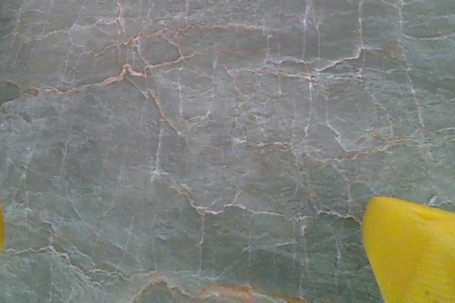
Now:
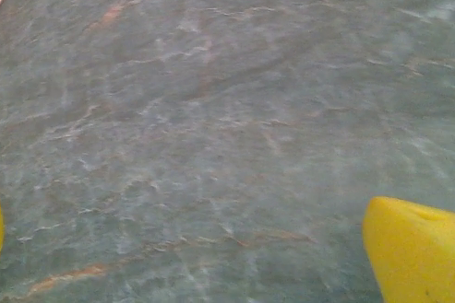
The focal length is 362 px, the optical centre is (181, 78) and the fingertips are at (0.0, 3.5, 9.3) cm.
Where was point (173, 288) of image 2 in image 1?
out of view
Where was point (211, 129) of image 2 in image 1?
out of view
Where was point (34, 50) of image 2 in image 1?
out of view
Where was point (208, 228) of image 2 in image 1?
out of view
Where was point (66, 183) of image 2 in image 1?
[296, 154]
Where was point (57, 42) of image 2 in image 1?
out of view
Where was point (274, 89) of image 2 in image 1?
out of view
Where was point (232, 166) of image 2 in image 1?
out of view
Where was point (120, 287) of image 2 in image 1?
out of view
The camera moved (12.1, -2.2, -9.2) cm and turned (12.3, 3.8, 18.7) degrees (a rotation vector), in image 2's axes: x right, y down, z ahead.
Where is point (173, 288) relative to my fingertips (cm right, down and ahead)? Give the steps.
In image 1: out of view, so can't triangulate
Depth by eye: about 17.8 cm
Right of the camera = (x - centre x) * depth / focal length = (173 - 181) * 17.8 / 362 = -0.4 cm
Down from the camera = (y - centre y) * depth / focal length = (288 - 78) * 17.8 / 362 = 10.3 cm
From the fingertips = (right, down, depth) - fingertips = (-0.4, 10.3, 17.8) - (0.0, 3.5, 9.3) = (-0.4, 6.8, 8.5) cm
Would closing now pinch that exact spot? no
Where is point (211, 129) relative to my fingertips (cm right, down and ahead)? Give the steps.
In image 1: out of view, so can't triangulate
Depth by eye: about 20.1 cm
Right of the camera = (x - centre x) * depth / focal length = (211 - 181) * 20.1 / 362 = 1.7 cm
Down from the camera = (y - centre y) * depth / focal length = (129 - 78) * 20.1 / 362 = 2.8 cm
From the fingertips = (right, down, depth) - fingertips = (1.7, 2.8, 20.1) - (0.0, 3.5, 9.3) = (1.7, -0.7, 10.8) cm
Would closing now pinch that exact spot? no
